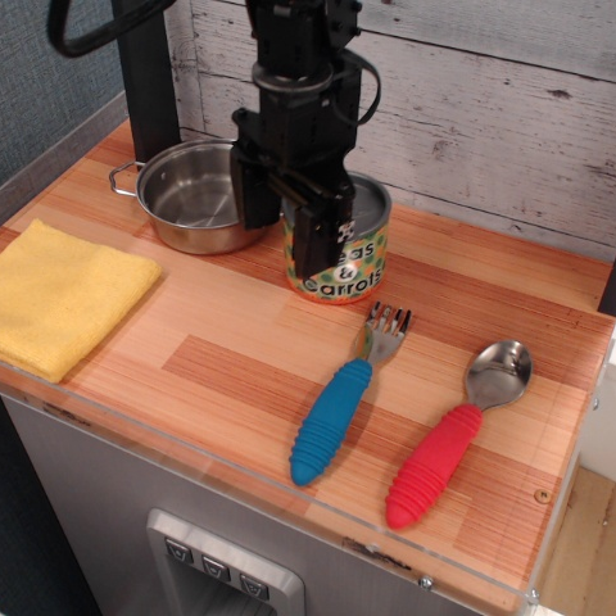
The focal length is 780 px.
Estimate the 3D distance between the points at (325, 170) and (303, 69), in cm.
5.2
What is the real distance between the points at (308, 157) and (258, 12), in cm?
7.7
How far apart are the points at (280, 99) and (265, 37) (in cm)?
3.0
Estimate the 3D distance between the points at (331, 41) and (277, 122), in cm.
5.0
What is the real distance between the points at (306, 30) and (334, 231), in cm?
9.9
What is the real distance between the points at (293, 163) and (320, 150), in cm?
1.8
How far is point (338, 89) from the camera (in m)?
0.391
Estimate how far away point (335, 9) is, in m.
0.355
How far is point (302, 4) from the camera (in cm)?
35.4
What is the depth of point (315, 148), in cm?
40.5
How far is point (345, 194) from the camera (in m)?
0.383
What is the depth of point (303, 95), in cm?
38.0
